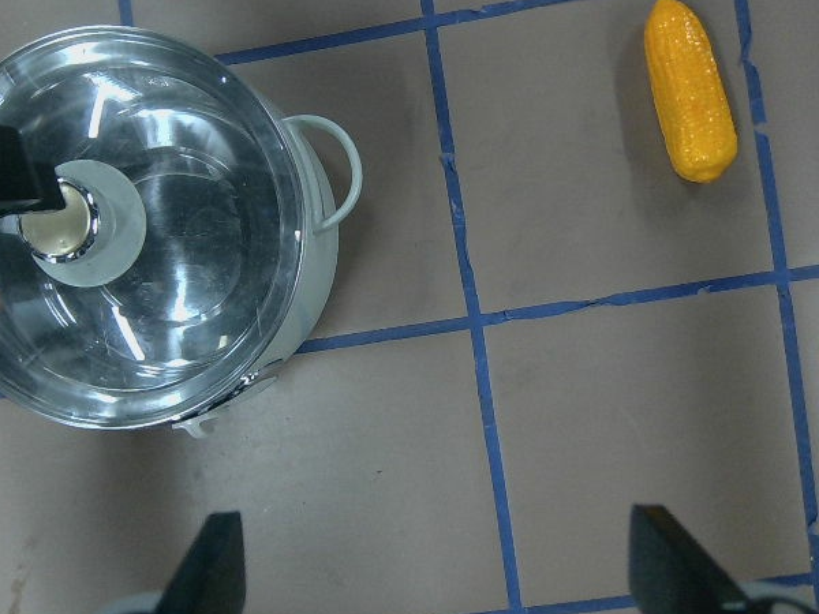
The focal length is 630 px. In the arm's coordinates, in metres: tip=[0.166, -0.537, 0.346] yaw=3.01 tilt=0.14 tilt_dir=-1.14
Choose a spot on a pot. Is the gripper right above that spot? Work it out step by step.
Pot: at (318, 259)
Going straight down, the gripper lands at: (435, 379)
Error right in the picture ≈ -0.076 m
Error up in the picture ≈ 0.090 m
Picture right, in the arm's axes = (cos(yaw), sin(yaw)) = (cos(3.01), sin(3.01)) = (-0.991, 0.131)
Picture up, in the arm's axes = (-sin(yaw), cos(yaw)) = (-0.131, -0.991)
Move = error right × picture right + error up × picture up = -0.076 × (-0.991, 0.131) + 0.090 × (-0.131, -0.991) = (0.064, -0.099) m
Target = tip + move = (0.166, -0.537) + (0.064, -0.099) = (0.230, -0.636) m
Distance to move = √(0.064² + (-0.099)²) = 0.118 m
Lined up (within 0.02 m)? 0.118 ≥ 0.02, so no
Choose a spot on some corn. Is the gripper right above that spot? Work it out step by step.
Corn: at (690, 88)
Going straight down, the gripper lands at: (435, 379)
Error right in the picture ≈ 0.184 m
Error up in the picture ≈ 0.211 m
Picture right, in the arm's axes = (cos(yaw), sin(yaw)) = (cos(3.01), sin(3.01)) = (-0.991, 0.131)
Picture up, in the arm's axes = (-sin(yaw), cos(yaw)) = (-0.131, -0.991)
Move = error right × picture right + error up × picture up = 0.184 × (-0.991, 0.131) + 0.211 × (-0.131, -0.991) = (-0.210, -0.185) m
Target = tip + move = (0.166, -0.537) + (-0.210, -0.185) = (-0.044, -0.722) m
Distance to move = √((-0.210)² + (-0.185)²) = 0.280 m
Lined up (within 0.02 m)? 0.280 ≥ 0.02, so no
